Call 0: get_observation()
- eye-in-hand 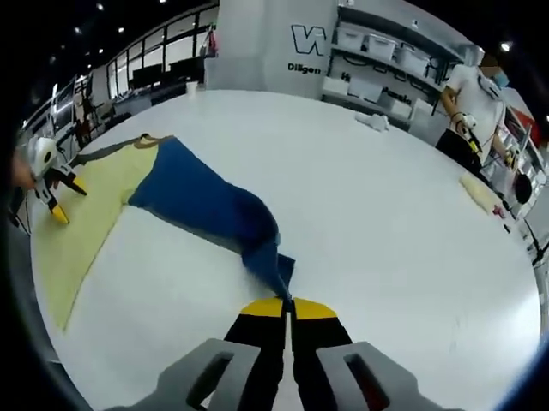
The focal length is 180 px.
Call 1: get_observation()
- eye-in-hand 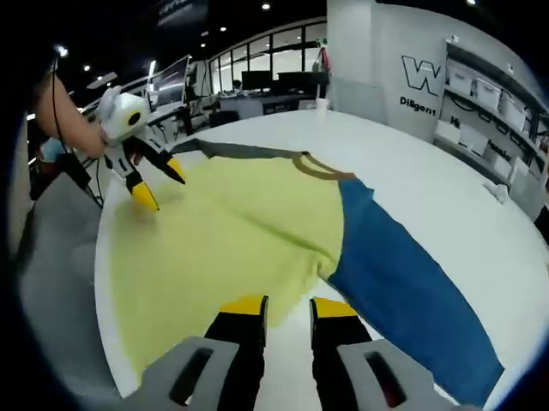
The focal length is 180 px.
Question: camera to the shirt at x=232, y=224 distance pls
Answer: 0.231 metres

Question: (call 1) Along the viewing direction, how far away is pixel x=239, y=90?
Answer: 2.266 metres

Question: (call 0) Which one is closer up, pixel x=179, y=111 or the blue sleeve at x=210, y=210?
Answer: the blue sleeve at x=210, y=210

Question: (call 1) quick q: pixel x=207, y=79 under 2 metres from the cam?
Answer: nope

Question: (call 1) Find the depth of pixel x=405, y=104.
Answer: 1.650 metres

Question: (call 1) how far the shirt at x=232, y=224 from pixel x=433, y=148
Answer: 0.881 metres

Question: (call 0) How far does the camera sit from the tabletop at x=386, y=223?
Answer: 0.234 metres

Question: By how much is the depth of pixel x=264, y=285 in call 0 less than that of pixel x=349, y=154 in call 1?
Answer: 0.249 metres

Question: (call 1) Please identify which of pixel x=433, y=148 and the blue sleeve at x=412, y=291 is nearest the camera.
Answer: the blue sleeve at x=412, y=291

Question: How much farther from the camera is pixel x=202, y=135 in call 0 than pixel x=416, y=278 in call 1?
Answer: 0.207 metres

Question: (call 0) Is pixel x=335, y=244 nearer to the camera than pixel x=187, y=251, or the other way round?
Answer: pixel x=187, y=251

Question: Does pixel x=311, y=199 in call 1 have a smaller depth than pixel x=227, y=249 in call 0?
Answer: nope

